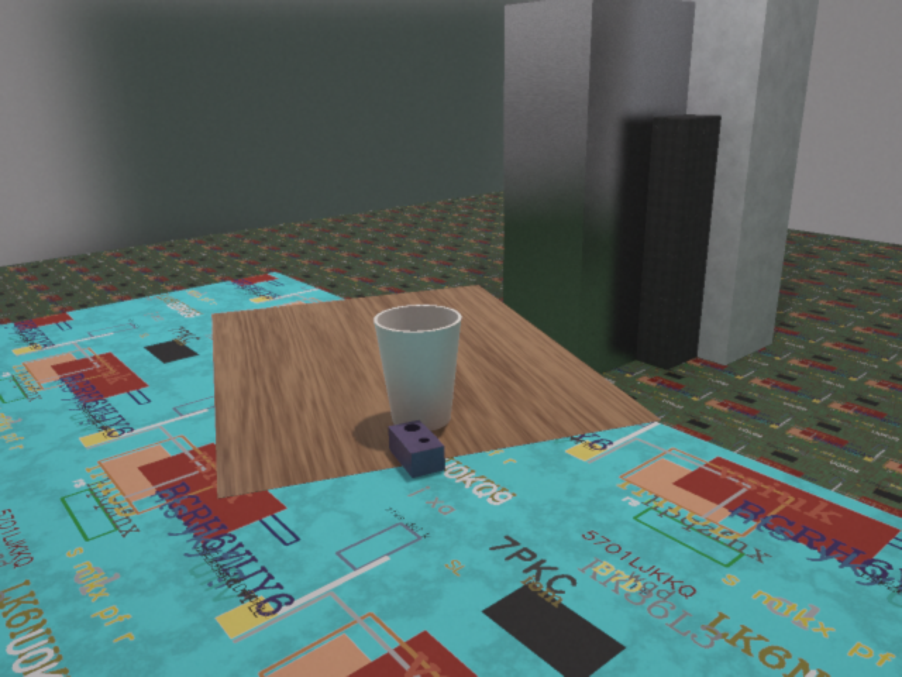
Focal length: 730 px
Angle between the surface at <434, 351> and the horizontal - 83°
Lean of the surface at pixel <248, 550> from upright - 90°
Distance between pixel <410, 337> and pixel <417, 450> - 111 mm
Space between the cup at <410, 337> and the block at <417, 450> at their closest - 20 mm
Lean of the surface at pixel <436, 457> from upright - 0°
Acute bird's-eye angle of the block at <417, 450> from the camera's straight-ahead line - 24°
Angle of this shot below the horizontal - 20°
